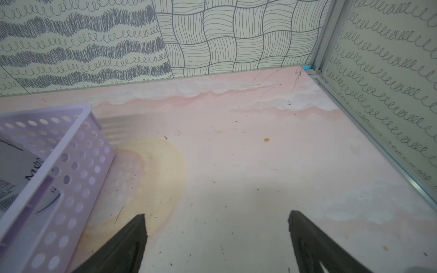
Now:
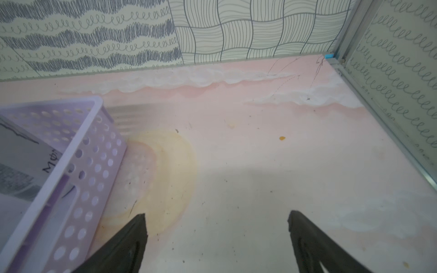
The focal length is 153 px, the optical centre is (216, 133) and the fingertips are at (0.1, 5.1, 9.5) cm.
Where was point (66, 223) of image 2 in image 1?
[47, 229]
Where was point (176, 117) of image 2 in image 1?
[165, 126]
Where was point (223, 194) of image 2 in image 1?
[212, 195]
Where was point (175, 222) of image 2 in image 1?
[163, 225]
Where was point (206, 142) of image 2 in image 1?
[195, 147]
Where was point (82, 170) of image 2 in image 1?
[68, 175]
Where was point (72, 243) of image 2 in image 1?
[52, 252]
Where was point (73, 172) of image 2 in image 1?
[58, 176]
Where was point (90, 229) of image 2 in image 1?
[73, 237]
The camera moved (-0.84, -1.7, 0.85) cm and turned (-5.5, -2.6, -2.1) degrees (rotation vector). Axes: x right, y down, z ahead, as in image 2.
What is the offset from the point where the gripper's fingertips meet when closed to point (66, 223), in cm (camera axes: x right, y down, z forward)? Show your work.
In image 1: (47, 229)
Lens distortion: small
Corrected for the turn = (47, 229) rotated by (5.5, 2.6, 2.1) degrees = (67, 200)
Shift in y = 200 - 223 = -23 px
Pixels from centre = 200 - 133 = 67 px
Depth = (focal length * move down - pixels from centre * move ahead) / shift = (153 * (-1.7) - 67 * 0.85) / (-23) = (-260.1 - 56.95) / (-23) = -317.05 / (-23) = 13.8 cm
Right of the camera ~ -13.5 cm
Down from the camera ~ 7.6 cm
Offset = (right, down, depth) - fingertips = (-13.5, 7.6, 13.8) - (0.1, 5.1, 9.5) = (-13.6, 2.5, 4.3) cm
Would the fingertips close on that exact spot? no
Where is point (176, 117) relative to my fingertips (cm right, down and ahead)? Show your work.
In image 1: (165, 126)
Lens distortion: small
Corrected for the turn = (165, 126) rotated by (5.5, 2.6, 2.1) degrees = (173, 110)
Shift in y = 110 - 117 = -7 px, too small to triangulate
Depth by eye ~ 27.3 cm
Right of the camera ~ -7.1 cm
Down from the camera ~ -2.6 cm
Offset = (right, down, depth) - fingertips = (-7.1, -2.6, 27.3) - (0.1, 5.1, 9.5) = (-7.2, -7.7, 17.8) cm
Would the fingertips close on that exact spot? no
